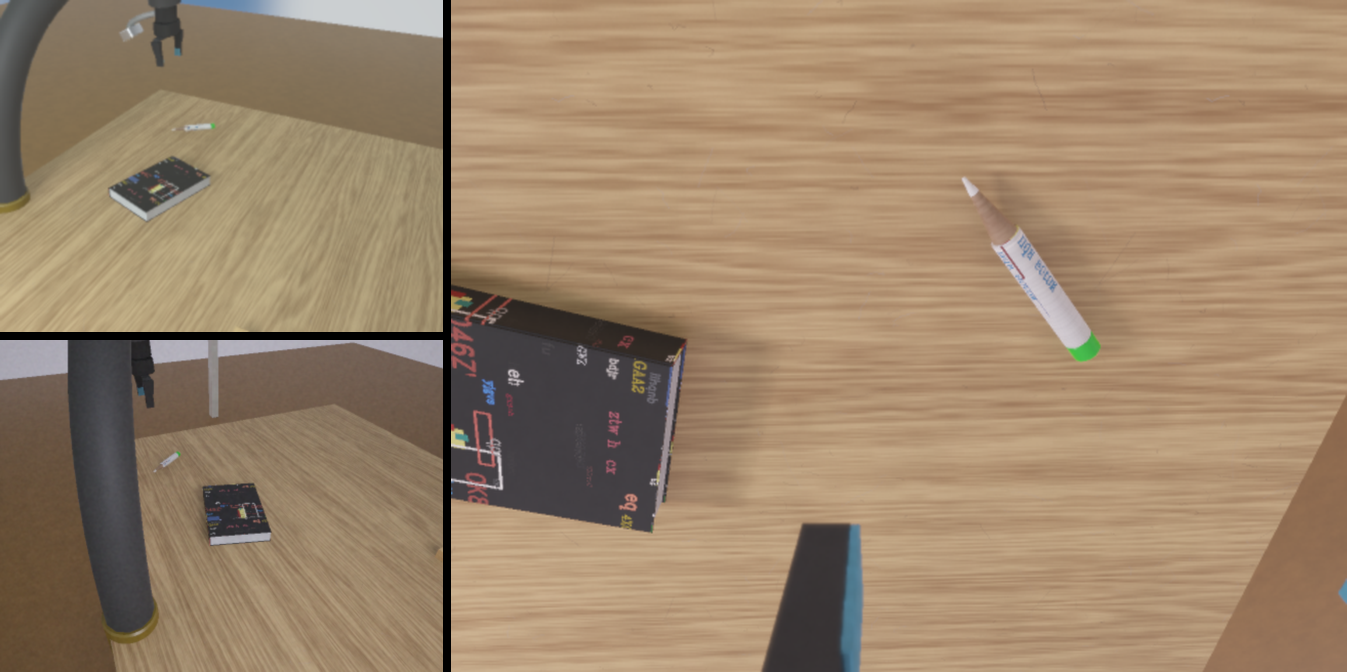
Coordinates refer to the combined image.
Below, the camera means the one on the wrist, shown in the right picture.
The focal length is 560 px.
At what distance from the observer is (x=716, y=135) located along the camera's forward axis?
0.248 metres

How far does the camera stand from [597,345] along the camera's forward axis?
0.904 feet

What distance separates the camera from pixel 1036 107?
245mm

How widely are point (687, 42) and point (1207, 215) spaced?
24.7cm

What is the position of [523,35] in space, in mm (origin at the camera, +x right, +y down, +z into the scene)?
(-151, -120, 226)

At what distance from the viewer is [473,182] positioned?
0.256 metres

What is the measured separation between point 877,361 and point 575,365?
152mm

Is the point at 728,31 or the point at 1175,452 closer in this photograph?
the point at 728,31

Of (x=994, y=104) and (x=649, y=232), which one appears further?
(x=649, y=232)

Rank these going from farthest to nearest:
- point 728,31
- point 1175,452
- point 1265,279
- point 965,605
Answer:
point 965,605, point 1175,452, point 1265,279, point 728,31

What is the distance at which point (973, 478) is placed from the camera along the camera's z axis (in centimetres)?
36.1

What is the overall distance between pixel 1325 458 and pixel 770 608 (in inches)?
63.07

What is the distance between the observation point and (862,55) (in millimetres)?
233

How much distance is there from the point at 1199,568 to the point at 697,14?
1.529 feet

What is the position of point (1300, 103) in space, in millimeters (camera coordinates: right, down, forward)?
(176, -102, 247)

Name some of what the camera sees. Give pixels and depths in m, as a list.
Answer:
- marker (1035,277): 0.271 m
- book (560,411): 0.293 m

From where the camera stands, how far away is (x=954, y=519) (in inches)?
14.97

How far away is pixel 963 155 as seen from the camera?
25.5 cm
